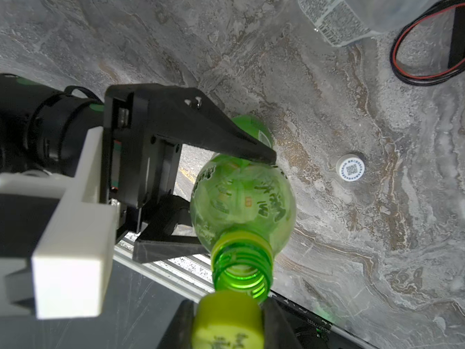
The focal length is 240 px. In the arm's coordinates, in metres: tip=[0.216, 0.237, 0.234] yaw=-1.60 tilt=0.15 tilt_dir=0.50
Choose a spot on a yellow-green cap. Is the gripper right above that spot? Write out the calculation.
Yellow-green cap: at (224, 344)
Going straight down, the gripper lands at: (231, 313)
Gap right in the picture ~ -0.001 m
Gap up in the picture ~ 0.002 m
Picture right, in the arm's axes = (cos(yaw), sin(yaw)) = (cos(-1.60), sin(-1.60)) = (-0.029, -1.000)
Picture up, in the arm's axes = (-sin(yaw), cos(yaw)) = (1.000, -0.029)
Move = gap right * picture right + gap up * picture up = -0.001 * (-0.029, -1.000) + 0.002 * (1.000, -0.029) = (0.002, 0.001) m
Goal = tip + move = (0.216, 0.237) + (0.002, 0.001) = (0.218, 0.238) m
Distance to move = sqrt(0.002**2 + 0.001**2) = 0.002 m
Lined up (within 0.02 m)? 0.002 < 0.02, so yes
